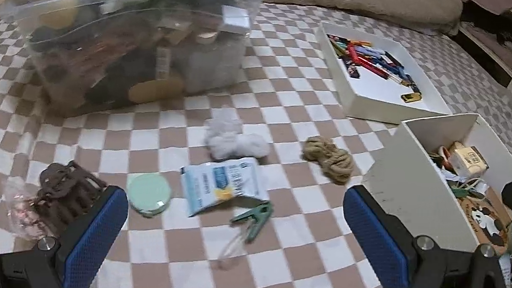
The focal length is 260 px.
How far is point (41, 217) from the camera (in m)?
0.214
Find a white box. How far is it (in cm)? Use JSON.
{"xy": [403, 179], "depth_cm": 24.7}
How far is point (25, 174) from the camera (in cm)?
25.3
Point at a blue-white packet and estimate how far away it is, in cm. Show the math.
Location: (211, 183)
Edge pixels: (183, 192), (260, 176)
Size in pixels = √((260 − 183)² + (192 − 176)²) = 79 px
Real size ≈ 9.0 cm
Depth = focal length × real size / size in pixels = 260 × 9.0 / 79 = 29.6 cm
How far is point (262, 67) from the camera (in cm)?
50.2
